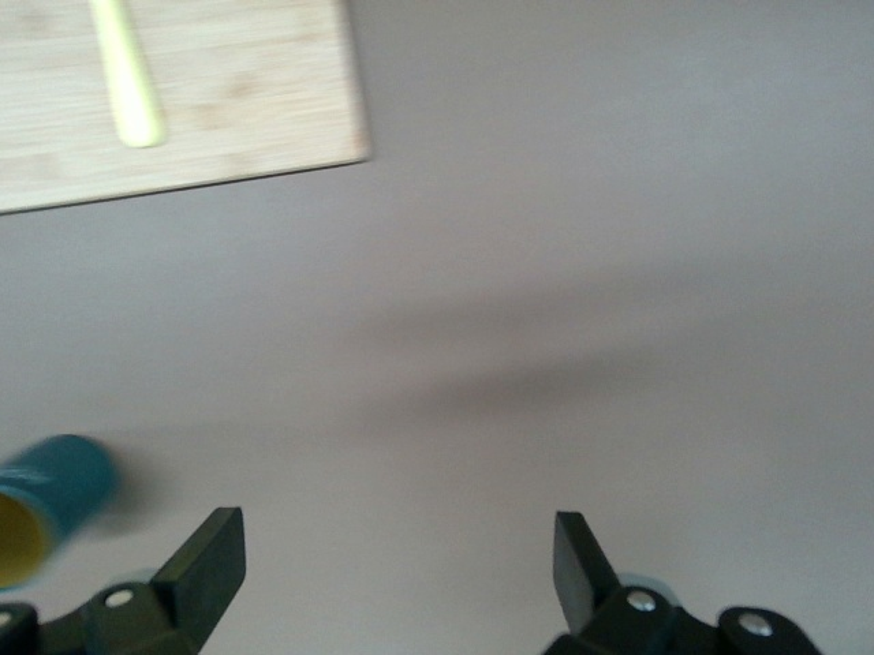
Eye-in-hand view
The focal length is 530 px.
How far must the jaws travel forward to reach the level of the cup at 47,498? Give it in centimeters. About 19.1 cm
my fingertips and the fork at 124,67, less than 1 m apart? Yep
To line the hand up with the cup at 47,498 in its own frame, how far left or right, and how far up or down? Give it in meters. 0.258 m left, 0.079 m down
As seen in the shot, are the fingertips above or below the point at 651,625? Above
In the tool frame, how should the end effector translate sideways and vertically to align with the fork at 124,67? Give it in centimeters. 21.8 cm left, 22.5 cm up
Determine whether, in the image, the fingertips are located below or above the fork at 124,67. Below
